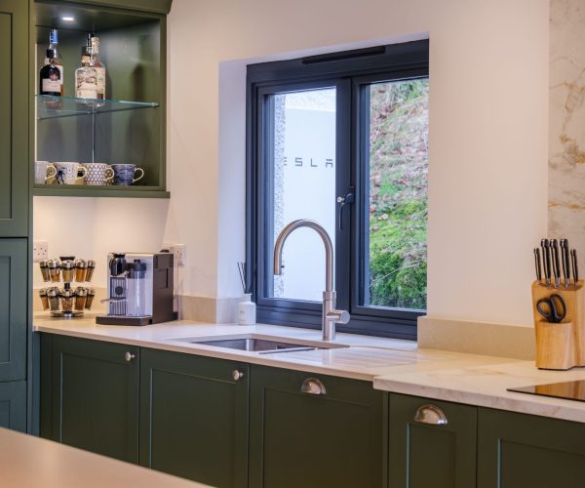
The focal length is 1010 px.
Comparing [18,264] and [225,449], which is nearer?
[225,449]

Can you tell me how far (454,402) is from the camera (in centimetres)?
245

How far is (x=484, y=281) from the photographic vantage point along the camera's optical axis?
3225 mm

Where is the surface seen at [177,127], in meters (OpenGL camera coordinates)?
(-0.48, 0.49, -4.28)

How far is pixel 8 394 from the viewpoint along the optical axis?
385 cm

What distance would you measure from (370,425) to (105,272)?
2152mm

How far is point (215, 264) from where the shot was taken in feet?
13.6

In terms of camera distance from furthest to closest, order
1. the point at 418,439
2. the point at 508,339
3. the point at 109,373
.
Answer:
the point at 109,373, the point at 508,339, the point at 418,439

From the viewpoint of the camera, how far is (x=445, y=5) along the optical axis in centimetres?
333

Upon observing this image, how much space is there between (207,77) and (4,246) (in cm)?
106

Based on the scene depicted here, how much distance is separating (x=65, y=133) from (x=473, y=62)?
6.47 feet

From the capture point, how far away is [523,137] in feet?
10.2

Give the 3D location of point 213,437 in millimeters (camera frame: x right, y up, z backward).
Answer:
(-258, -627, -3287)

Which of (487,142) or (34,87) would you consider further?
(34,87)

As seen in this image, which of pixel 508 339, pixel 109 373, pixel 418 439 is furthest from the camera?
pixel 109 373

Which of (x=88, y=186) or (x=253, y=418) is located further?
(x=88, y=186)

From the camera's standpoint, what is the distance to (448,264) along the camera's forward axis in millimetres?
3324

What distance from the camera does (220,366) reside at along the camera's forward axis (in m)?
3.25

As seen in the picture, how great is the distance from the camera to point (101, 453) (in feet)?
12.3

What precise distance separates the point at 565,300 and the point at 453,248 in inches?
23.8

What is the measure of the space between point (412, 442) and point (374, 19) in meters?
1.63

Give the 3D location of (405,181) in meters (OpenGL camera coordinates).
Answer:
(0.41, 0.23, -3.70)

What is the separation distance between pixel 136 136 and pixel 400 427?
225 centimetres
